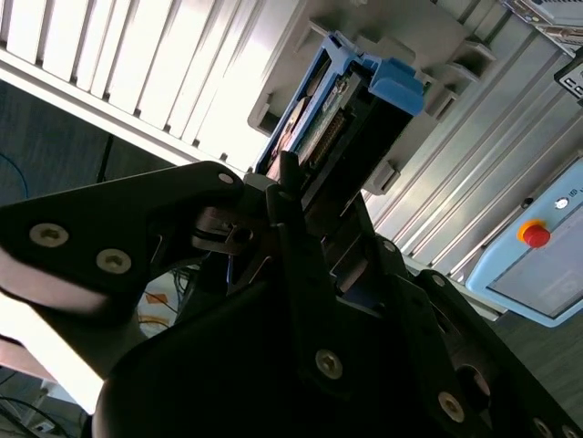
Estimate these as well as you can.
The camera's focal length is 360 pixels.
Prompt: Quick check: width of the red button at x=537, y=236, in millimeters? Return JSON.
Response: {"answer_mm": 29}

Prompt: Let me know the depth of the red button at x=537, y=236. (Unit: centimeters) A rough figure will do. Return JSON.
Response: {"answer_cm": 47}

